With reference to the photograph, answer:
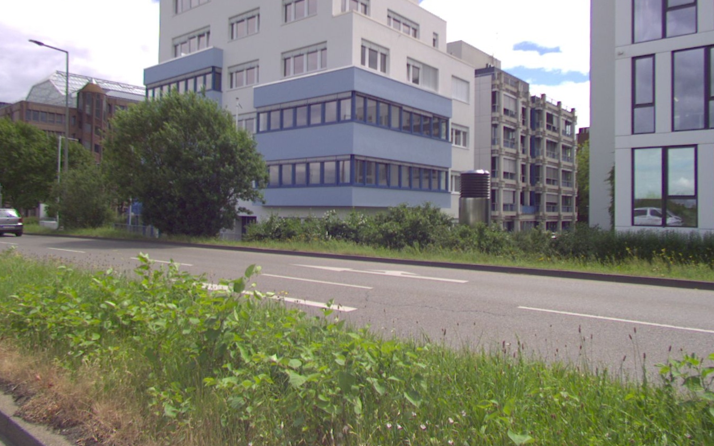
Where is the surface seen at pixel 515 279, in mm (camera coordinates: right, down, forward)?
(3100, 1063, 10560)

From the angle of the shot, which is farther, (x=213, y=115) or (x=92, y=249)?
(x=213, y=115)

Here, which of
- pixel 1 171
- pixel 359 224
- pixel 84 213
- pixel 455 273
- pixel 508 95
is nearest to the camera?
pixel 455 273

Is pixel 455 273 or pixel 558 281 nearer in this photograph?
pixel 558 281

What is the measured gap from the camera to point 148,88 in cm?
4491

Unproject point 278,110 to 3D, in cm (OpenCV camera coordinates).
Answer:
(-517, -721, 3441)

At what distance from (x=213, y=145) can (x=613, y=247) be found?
51.1 ft

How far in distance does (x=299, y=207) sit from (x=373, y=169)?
21.0 feet

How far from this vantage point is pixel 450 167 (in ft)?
128

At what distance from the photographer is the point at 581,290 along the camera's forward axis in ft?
30.1

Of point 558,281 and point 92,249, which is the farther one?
point 92,249

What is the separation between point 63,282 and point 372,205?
83.1ft

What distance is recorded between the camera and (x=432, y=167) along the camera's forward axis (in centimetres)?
3745

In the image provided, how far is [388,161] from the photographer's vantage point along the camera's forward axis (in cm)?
3336

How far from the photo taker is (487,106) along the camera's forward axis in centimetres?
5791

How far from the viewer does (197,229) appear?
2145cm

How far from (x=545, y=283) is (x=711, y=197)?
13.2 metres

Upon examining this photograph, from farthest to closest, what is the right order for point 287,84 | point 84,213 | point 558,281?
point 287,84, point 84,213, point 558,281

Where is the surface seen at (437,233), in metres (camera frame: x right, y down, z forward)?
(3.08, 0.36, 20.60)

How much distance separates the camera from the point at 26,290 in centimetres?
628

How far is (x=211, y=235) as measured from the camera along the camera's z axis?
21.6 m

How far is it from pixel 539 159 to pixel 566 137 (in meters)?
10.8

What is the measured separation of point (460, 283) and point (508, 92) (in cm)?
5468
